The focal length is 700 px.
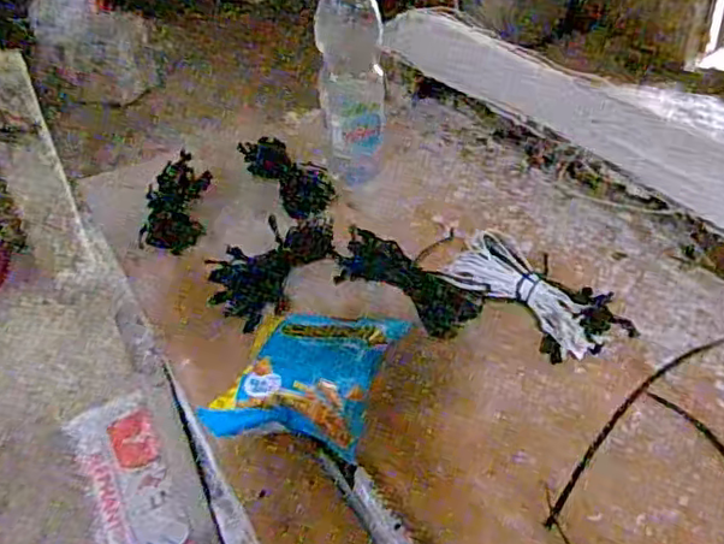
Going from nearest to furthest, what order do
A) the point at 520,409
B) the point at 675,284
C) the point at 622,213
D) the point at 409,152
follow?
the point at 520,409, the point at 675,284, the point at 622,213, the point at 409,152

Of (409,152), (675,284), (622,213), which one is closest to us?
(675,284)

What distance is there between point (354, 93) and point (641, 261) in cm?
32.7

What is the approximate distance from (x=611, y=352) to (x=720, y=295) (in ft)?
0.406

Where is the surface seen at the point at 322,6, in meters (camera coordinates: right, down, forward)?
(-0.033, -0.258, 0.669)

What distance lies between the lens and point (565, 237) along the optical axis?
67.9 cm

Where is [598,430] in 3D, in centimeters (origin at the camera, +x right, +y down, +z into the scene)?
(17.3, 11.2, 50.5)

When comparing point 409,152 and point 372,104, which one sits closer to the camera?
point 372,104

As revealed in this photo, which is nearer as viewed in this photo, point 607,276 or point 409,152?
point 607,276

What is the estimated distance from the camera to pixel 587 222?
0.699 metres

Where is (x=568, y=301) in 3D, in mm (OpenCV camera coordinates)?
(167, 22, 554)

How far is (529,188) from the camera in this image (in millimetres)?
751

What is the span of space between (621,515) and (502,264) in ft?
0.709

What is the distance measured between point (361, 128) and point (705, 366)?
1.308ft

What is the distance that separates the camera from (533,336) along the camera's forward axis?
579mm

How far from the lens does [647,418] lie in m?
0.509

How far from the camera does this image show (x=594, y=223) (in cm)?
69.7

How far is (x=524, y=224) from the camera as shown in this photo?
698 millimetres

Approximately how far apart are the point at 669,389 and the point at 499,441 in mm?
140

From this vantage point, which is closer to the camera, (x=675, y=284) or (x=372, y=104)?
(x=675, y=284)

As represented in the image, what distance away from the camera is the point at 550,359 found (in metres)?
0.558

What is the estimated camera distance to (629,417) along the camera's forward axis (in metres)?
0.512

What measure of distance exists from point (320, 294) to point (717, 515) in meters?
0.354
